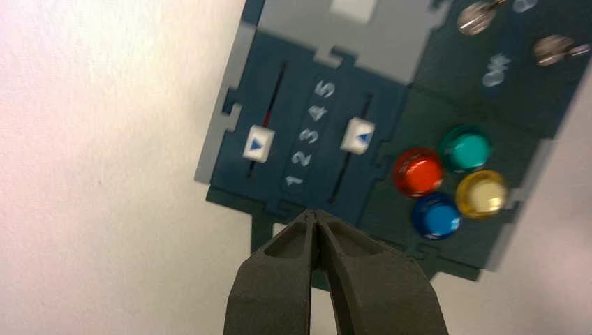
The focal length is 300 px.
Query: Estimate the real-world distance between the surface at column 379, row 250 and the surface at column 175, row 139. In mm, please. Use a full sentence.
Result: The straight-line distance between the surface at column 379, row 250 and the surface at column 175, row 139 is 227 mm.
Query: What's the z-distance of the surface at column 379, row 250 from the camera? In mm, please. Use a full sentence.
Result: The surface at column 379, row 250 is at a depth of 90 mm.
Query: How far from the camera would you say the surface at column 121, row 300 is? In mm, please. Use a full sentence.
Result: Looking through the camera, the surface at column 121, row 300 is about 289 mm away.
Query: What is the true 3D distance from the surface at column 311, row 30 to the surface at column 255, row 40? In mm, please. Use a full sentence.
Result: The distance from the surface at column 311, row 30 to the surface at column 255, row 40 is 33 mm.
